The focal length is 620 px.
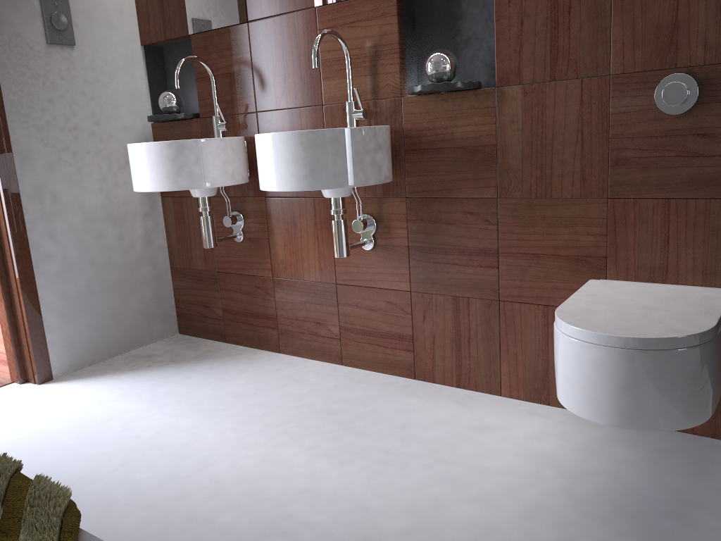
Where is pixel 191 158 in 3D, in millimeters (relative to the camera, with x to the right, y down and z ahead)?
(-567, -378, 2099)

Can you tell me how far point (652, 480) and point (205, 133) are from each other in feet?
6.47

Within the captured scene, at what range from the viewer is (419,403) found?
6.51 ft

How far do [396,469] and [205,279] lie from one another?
142cm

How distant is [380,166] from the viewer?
1.82 meters

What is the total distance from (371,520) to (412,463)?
0.26 metres

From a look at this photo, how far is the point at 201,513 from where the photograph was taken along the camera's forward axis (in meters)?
1.47

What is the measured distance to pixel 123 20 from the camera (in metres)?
2.55

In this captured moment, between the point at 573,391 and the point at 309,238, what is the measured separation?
1248mm

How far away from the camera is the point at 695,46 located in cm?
149

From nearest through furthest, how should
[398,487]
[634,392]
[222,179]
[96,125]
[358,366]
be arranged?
[634,392] < [398,487] < [222,179] < [358,366] < [96,125]

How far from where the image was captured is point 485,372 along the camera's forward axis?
2.01m

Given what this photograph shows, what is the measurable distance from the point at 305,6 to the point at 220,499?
5.15 feet

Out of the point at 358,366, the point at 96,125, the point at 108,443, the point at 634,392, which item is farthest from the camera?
the point at 96,125

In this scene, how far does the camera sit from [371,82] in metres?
2.02

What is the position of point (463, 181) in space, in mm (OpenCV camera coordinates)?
(316, -273, 1912)

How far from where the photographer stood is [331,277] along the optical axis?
2296mm

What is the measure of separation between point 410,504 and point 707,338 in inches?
28.8

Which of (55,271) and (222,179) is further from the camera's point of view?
(55,271)

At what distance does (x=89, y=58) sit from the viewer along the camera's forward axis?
245 centimetres

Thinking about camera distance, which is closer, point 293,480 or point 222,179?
point 293,480

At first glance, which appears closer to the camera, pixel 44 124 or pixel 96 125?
pixel 44 124

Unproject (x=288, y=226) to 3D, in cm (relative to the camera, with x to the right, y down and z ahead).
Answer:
(-27, -17, 236)
